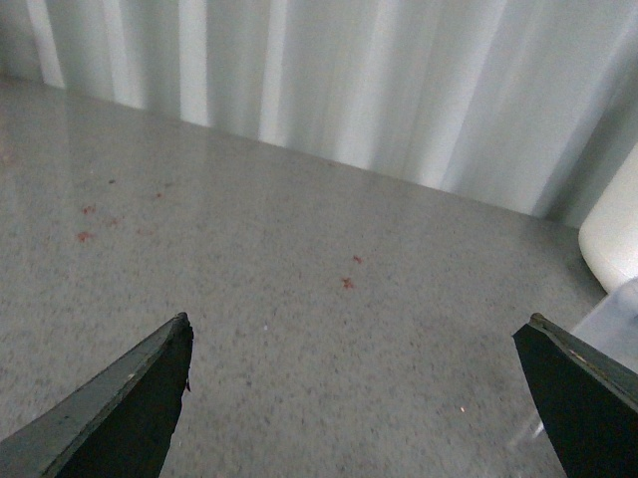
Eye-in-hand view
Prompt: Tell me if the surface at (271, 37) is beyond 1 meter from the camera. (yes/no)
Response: no

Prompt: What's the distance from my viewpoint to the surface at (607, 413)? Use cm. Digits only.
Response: 7.3

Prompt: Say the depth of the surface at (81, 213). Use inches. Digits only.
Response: 16.7

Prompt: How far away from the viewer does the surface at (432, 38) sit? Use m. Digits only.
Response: 0.572

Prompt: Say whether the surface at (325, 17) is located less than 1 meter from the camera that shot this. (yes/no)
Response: yes

